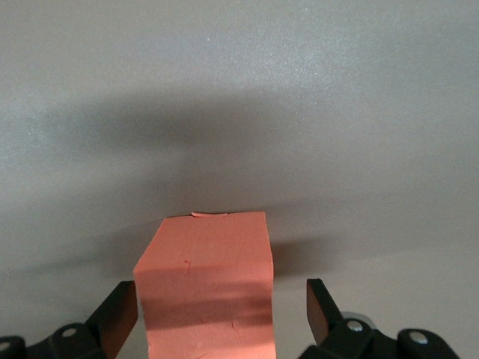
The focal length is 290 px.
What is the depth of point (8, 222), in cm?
17.9
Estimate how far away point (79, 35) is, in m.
0.152
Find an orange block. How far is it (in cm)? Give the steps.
Pixel: (203, 273)
Edge pixels: (137, 289), (271, 285)
Span in pixels = sqrt((271 - 137)**2 + (289 - 285)**2) = 134 px
True span ~ 5.9 cm
Distance from the camera = focal length * true span / span in pixels = 290 * 5.9 / 134 = 12.8 cm
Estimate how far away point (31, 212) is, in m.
0.177
